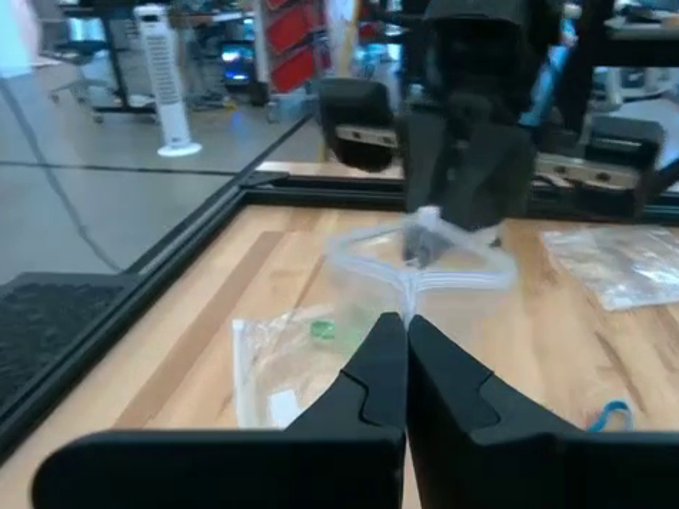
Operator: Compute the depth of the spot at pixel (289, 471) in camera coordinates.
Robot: 3.4 centimetres.
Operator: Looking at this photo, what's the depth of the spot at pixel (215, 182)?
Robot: 280.3 centimetres.
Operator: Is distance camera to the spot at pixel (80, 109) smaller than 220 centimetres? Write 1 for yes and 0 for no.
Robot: 0
